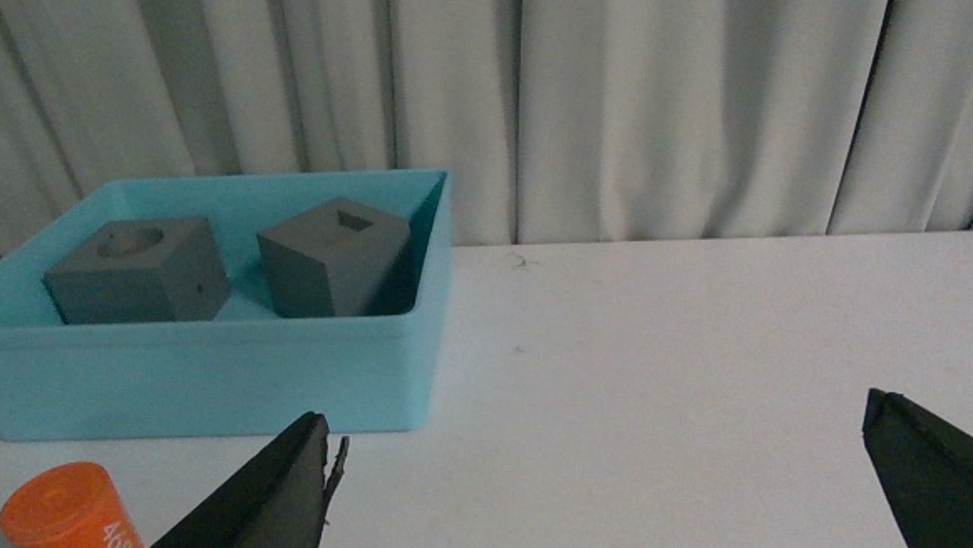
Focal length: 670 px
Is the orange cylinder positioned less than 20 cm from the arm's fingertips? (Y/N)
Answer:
N
